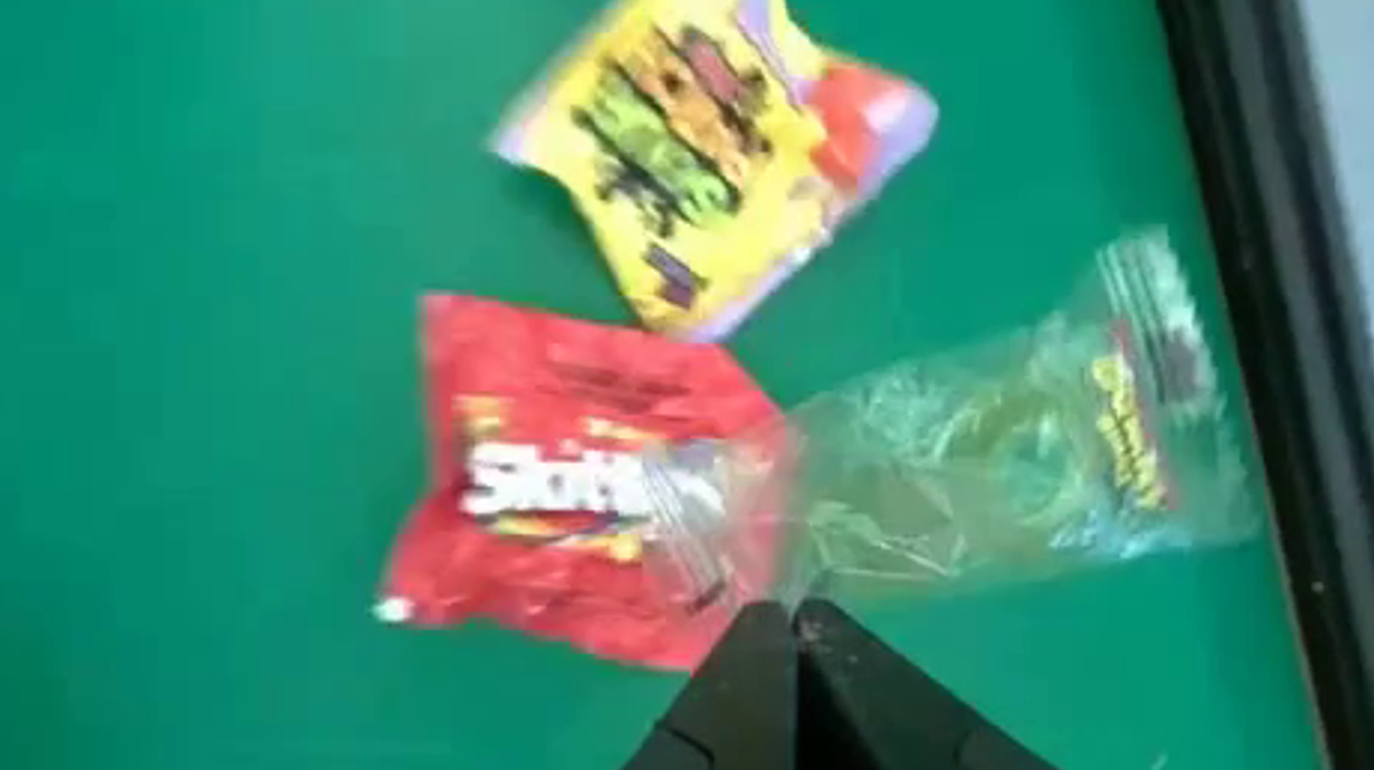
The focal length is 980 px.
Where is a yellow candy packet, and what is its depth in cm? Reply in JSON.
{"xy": [721, 138], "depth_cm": 19.3}
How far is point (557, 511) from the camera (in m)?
0.197
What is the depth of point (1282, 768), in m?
0.235
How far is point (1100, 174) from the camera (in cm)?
22.4
